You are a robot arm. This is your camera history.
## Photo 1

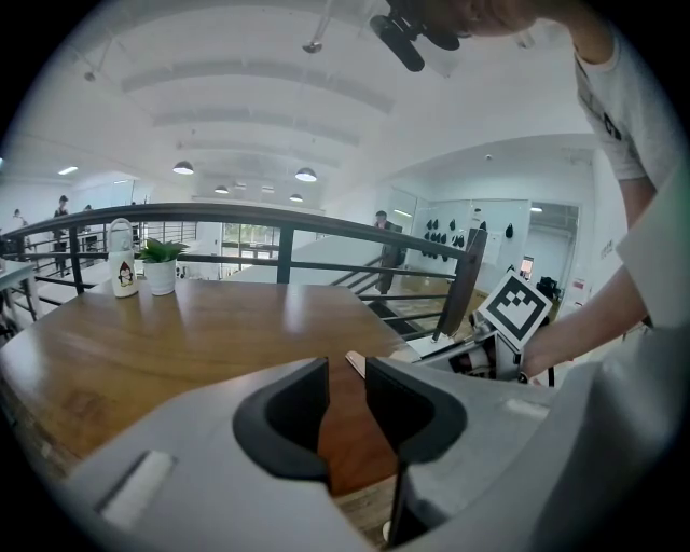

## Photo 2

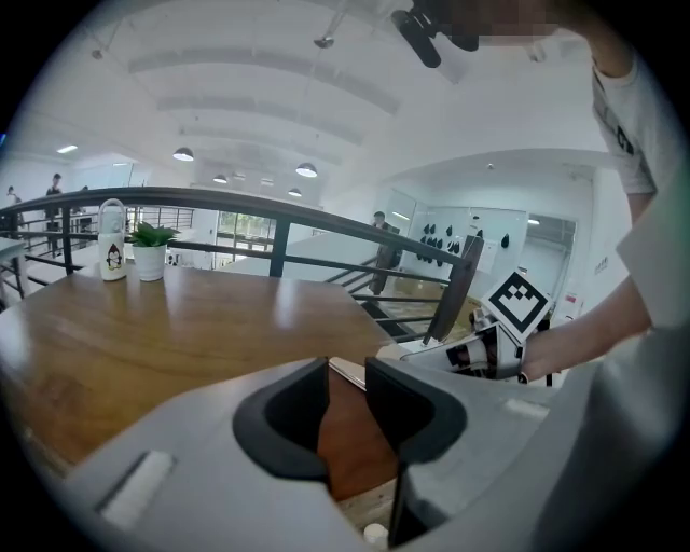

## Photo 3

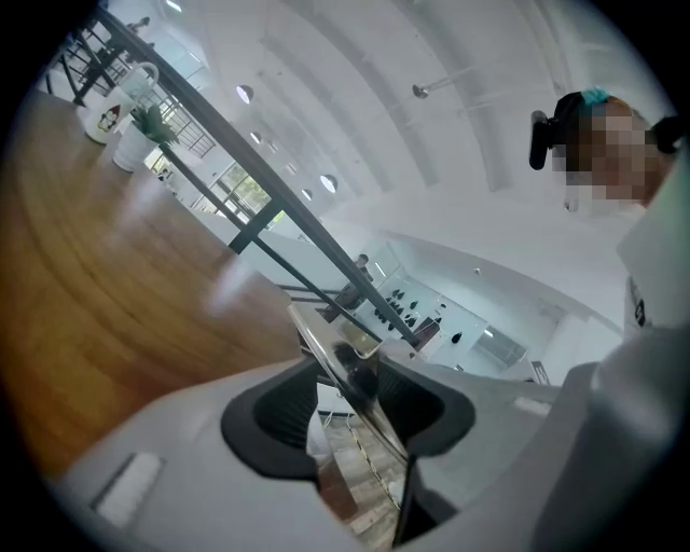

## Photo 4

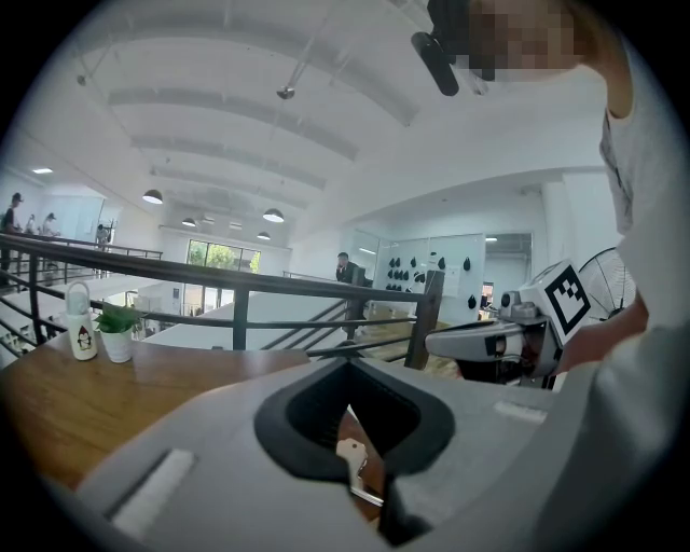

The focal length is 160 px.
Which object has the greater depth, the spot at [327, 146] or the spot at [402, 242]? The spot at [402, 242].
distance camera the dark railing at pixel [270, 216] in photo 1 0.62 meters.
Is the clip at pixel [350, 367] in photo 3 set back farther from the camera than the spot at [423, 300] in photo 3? No.
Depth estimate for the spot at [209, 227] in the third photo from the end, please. 4.49 meters.
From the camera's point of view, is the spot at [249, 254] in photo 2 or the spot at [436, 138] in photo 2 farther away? The spot at [436, 138] in photo 2.
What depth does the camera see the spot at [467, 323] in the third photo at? 2.76 meters.
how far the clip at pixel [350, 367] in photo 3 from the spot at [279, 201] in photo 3 0.64 meters.
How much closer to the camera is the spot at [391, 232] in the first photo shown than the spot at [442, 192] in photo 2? 2.50 meters.
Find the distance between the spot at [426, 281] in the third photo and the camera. 3.87 meters.
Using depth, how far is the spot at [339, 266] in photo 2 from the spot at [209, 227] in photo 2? 6.18 meters.
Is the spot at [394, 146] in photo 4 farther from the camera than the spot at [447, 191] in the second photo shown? No.
